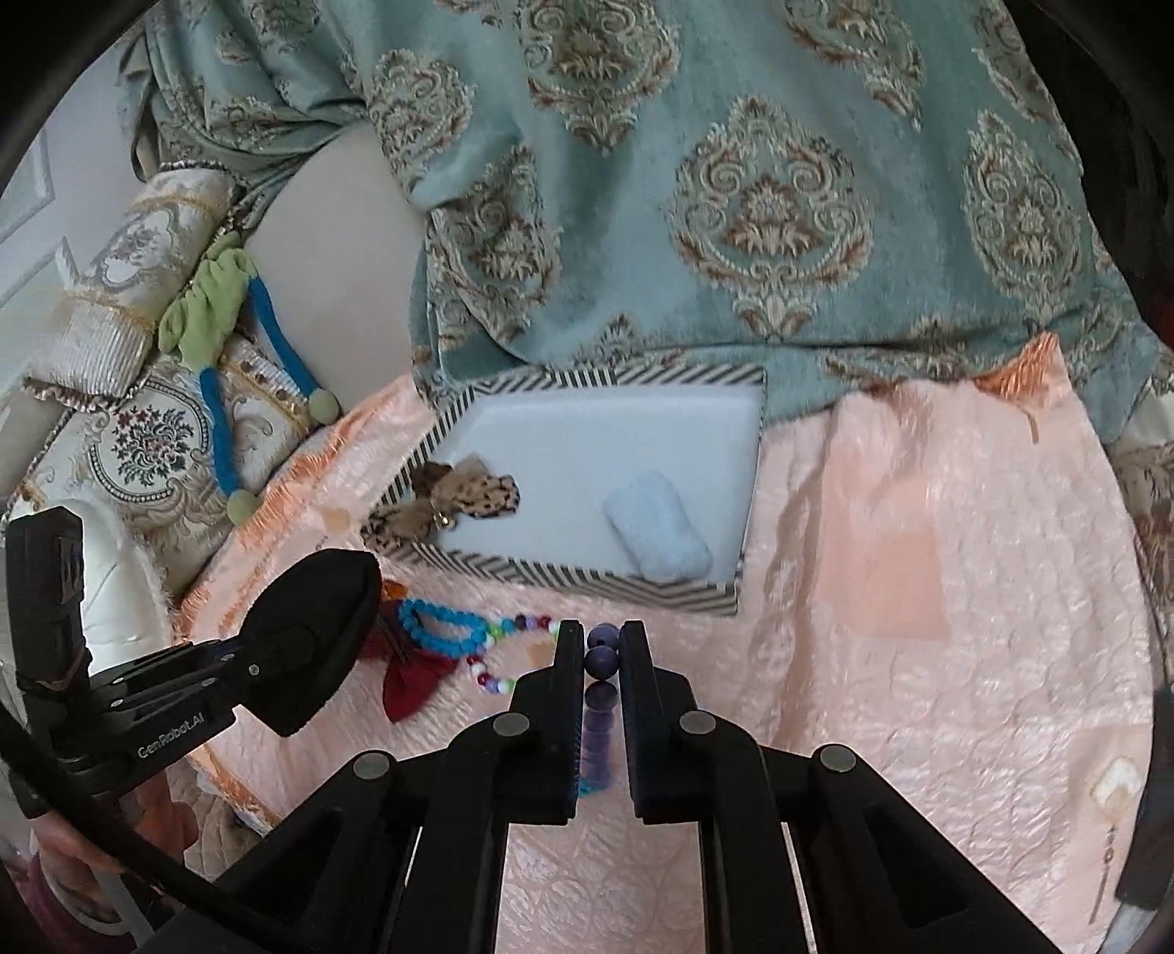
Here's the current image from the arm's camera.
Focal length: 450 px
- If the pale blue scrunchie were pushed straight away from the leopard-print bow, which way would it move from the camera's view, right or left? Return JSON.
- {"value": "right"}
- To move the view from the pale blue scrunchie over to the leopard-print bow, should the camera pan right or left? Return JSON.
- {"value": "left"}
